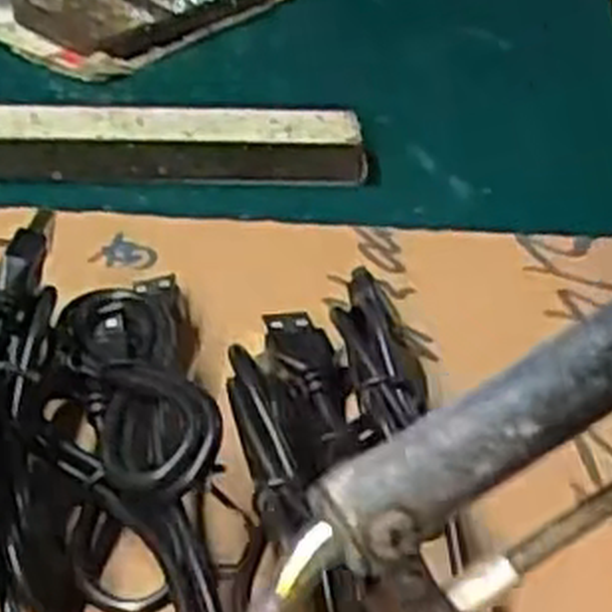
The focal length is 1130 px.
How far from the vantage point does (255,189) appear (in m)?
0.416

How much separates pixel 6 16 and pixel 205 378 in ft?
0.996

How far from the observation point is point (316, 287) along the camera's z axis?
0.990 ft

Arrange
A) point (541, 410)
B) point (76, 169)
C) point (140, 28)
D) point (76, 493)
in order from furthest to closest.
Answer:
1. point (140, 28)
2. point (76, 169)
3. point (76, 493)
4. point (541, 410)

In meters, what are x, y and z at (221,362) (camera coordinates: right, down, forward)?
(-0.021, 0.014, 0.276)

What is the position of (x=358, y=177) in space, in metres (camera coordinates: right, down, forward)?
(0.019, -0.047, 0.418)

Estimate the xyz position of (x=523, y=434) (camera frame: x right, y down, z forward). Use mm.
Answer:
(28, 16, 144)

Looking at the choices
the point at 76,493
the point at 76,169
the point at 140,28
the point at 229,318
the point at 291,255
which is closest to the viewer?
the point at 76,493

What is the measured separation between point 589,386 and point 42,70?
0.384 m

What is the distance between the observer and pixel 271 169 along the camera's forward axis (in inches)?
16.29

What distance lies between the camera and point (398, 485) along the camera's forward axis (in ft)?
0.464

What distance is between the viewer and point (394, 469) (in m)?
0.143

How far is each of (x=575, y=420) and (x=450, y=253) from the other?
0.178 metres

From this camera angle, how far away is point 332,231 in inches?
12.87

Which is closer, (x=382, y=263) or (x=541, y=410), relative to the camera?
(x=541, y=410)

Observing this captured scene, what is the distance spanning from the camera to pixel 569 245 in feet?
1.081

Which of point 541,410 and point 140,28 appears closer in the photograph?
point 541,410

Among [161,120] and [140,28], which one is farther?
[140,28]

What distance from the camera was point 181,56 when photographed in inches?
20.11

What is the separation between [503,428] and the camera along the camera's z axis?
144 millimetres

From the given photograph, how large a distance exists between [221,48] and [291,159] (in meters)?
0.130

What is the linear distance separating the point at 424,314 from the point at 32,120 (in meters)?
0.183

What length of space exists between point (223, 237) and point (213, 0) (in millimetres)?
242
